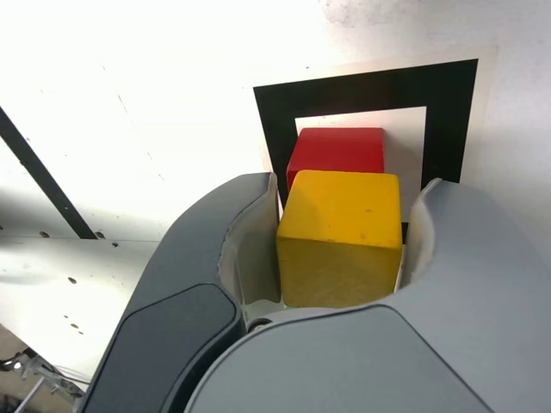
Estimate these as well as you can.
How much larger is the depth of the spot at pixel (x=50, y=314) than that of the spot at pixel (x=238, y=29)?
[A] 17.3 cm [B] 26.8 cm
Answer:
B
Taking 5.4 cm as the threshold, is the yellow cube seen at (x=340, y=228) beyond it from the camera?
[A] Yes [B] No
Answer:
A
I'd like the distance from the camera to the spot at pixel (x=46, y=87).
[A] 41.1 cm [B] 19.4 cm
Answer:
B
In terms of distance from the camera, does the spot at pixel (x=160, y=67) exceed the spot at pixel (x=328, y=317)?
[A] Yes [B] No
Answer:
A
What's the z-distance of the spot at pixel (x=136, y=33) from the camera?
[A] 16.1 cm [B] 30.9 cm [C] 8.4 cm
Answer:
A
